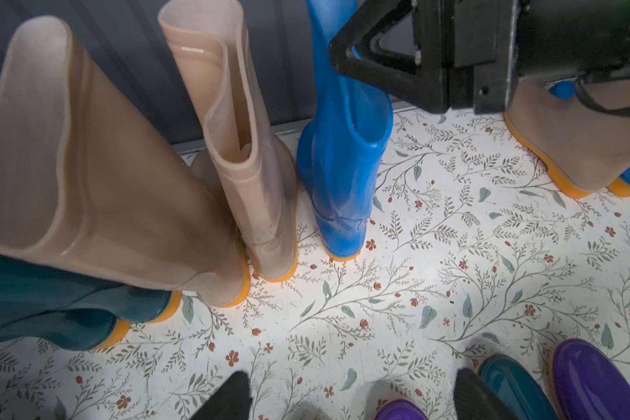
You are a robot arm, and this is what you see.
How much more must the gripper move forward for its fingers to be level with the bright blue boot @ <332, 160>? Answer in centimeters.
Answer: Roughly 15.5 centimeters
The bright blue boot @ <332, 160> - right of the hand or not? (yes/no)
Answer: No
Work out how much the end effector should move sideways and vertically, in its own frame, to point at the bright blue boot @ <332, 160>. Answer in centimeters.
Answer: Left by 1.4 centimeters and up by 3.5 centimeters
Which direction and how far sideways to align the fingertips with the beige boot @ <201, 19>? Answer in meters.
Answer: Left by 0.110 meters
